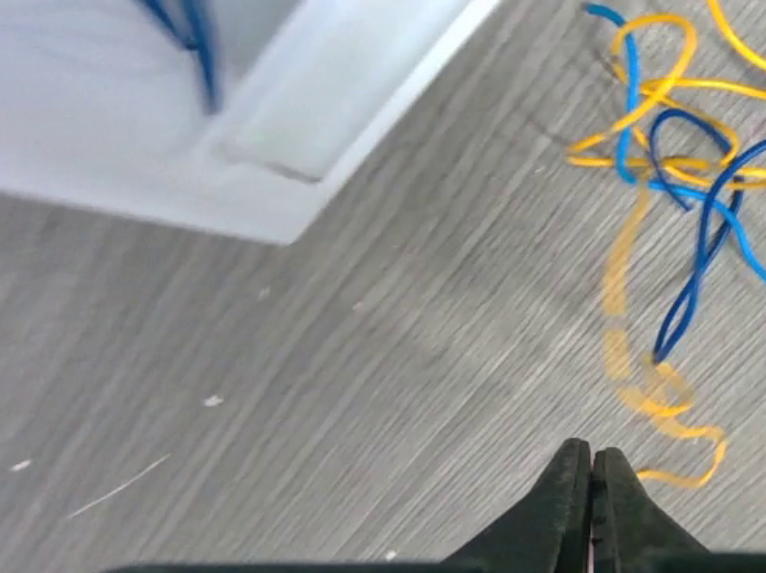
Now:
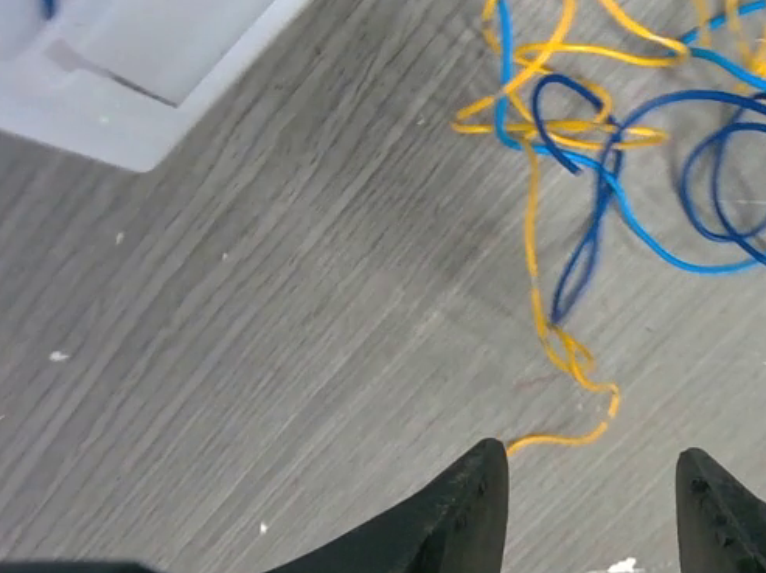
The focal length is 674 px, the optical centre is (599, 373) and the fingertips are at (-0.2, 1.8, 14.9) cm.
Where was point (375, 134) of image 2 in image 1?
[496, 183]
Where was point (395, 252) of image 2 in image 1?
[515, 295]
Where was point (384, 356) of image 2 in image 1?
[504, 395]
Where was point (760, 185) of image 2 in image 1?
out of view
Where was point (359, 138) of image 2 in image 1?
[481, 189]
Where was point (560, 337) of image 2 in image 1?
[674, 374]
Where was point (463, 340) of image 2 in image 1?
[581, 378]
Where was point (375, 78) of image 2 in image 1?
[497, 129]
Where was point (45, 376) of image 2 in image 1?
[203, 419]
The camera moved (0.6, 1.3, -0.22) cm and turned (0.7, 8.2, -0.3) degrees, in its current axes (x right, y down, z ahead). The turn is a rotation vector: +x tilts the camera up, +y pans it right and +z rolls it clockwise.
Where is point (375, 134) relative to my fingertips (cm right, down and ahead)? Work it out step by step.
Match in image 1: (496, 183)
Lens distortion: small
Corrected for the turn = (496, 183) rotated by (-0.7, -8.2, 0.3) degrees = (396, 185)
Parallax in y = 185 - 134 = 51 px
Pixels from centre = 185 - 373 = -188 px
Depth = (focal length * move down - pixels from centre * move ahead) / parallax = (674 * 1.3 - (-188) * (-0.22)) / 51 = (876.2 - 41.36) / 51 = 834.84 / 51 = 16.4 cm
Right of the camera = (x - centre x) * depth / focal length = (375 - 599) * 16.4 / 674 = -5.5 cm
Down from the camera = (y - centre y) * depth / focal length = (134 - 373) * 16.4 / 674 = -5.8 cm
Offset = (right, down, depth) - fingertips = (-5.5, -5.8, 16.4) - (-0.2, 1.8, 14.9) = (-5.3, -7.6, 1.5) cm
If I closed now, would that point be between the fingertips? no
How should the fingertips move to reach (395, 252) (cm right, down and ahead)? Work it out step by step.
Match in image 1: (515, 295)
Lens distortion: small
Corrected for the turn = (515, 295) rotated by (-0.7, -8.2, 0.3) degrees = (415, 301)
Parallax in y = 301 - 252 = 49 px
Pixels from centre = 301 - 373 = -72 px
Depth = (focal length * move down - pixels from centre * move ahead) / parallax = (674 * 1.3 - (-72) * (-0.22)) / 49 = (876.2 - 15.84) / 49 = 860.36 / 49 = 17.6 cm
Right of the camera = (x - centre x) * depth / focal length = (395 - 599) * 17.6 / 674 = -5.3 cm
Down from the camera = (y - centre y) * depth / focal length = (252 - 373) * 17.6 / 674 = -3.2 cm
Offset = (right, down, depth) - fingertips = (-5.3, -3.2, 17.6) - (-0.2, 1.8, 14.9) = (-5.1, -5.0, 2.7) cm
If I closed now, would that point be between the fingertips? no
